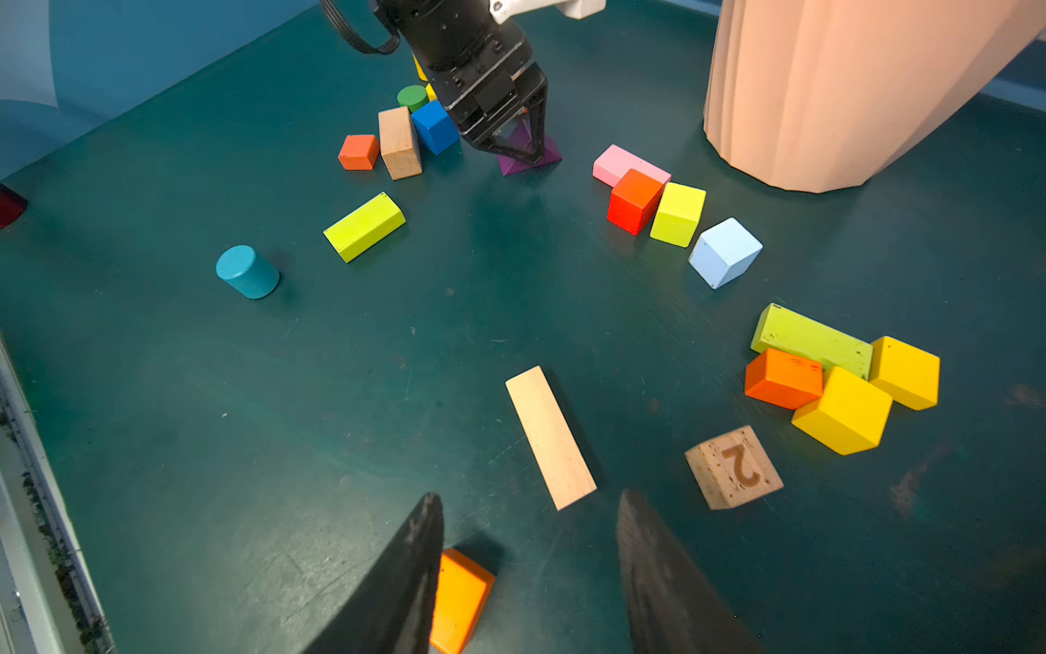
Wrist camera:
How far off is the blue block @ [248, 273] from the orange cube @ [782, 377]?
[A] 165cm
[B] 37cm
[C] 78cm
Answer: [B] 37cm
Does the wooden plank @ [561, 461] stretch wider than 6cm?
[A] Yes
[B] No
Answer: [B] No
Between the orange cube @ [782, 377] and the blue block @ [248, 273], which is at greater depth?
[A] the orange cube
[B] the blue block
Answer: [B] the blue block
